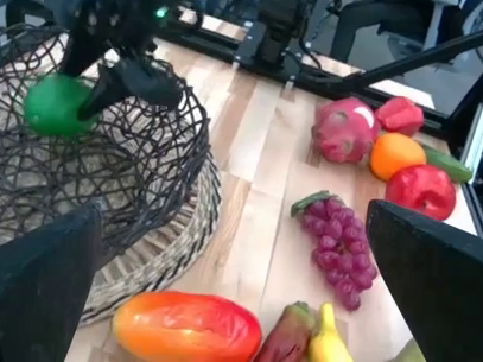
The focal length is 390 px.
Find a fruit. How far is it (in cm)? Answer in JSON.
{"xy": [58, 107], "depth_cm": 37.5}
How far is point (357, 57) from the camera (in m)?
2.646
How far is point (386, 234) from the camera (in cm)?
9.7
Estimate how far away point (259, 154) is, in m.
0.550
